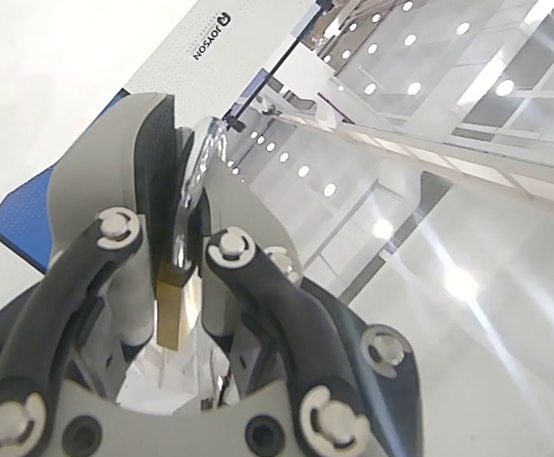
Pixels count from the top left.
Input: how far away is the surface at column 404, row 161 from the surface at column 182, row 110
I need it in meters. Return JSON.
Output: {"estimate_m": 7.633}
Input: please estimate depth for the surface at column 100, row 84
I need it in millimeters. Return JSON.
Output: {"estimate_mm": 465}
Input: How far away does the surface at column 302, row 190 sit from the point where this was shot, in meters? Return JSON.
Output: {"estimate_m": 10.401}
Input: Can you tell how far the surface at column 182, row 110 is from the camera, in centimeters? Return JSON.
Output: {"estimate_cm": 313.7}
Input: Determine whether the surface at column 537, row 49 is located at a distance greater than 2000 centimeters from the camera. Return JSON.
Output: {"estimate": false}
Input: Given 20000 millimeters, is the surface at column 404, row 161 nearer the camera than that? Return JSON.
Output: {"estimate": true}
